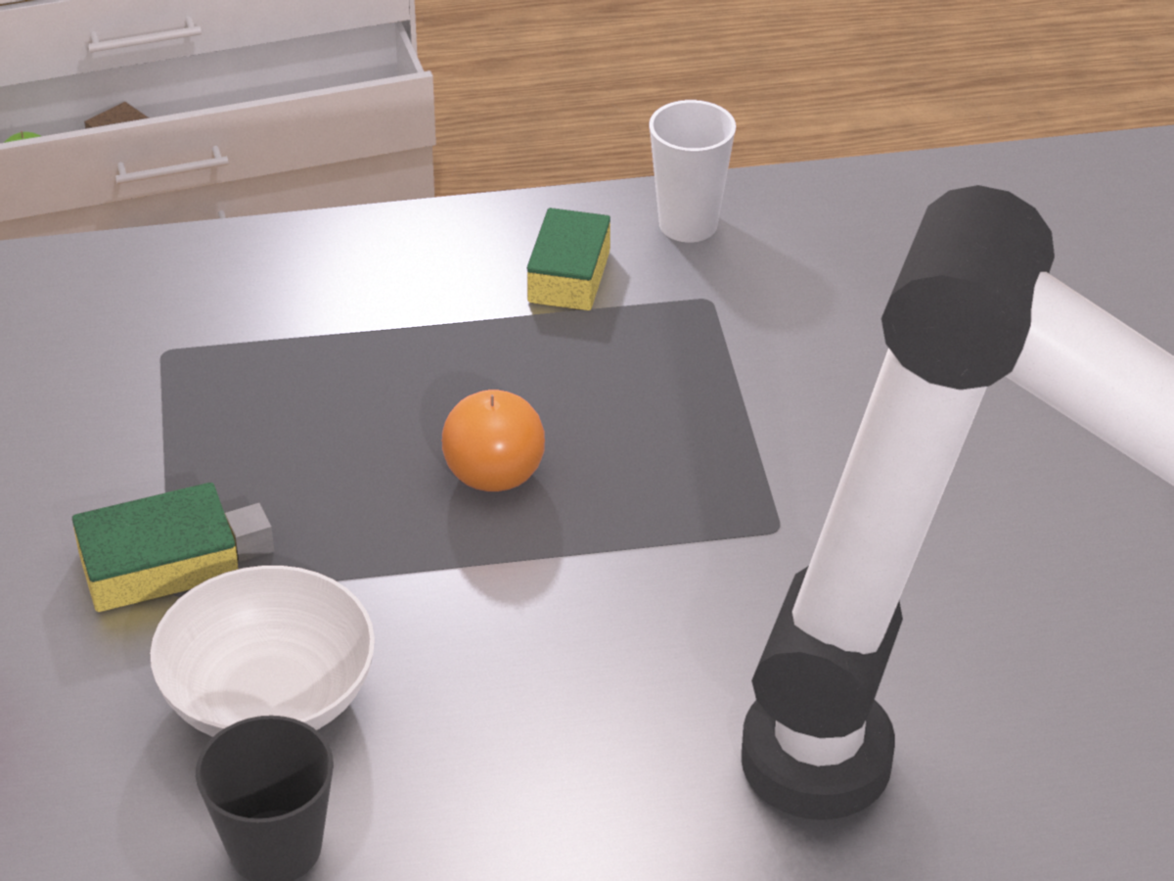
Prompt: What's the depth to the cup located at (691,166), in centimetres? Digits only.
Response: 207

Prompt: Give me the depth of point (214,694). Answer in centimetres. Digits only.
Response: 174

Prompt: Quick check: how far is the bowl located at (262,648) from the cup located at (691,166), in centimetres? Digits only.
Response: 59

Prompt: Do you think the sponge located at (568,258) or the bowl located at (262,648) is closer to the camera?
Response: bowl

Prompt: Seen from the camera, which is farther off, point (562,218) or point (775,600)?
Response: point (562,218)

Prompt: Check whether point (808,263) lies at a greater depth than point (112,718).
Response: Yep

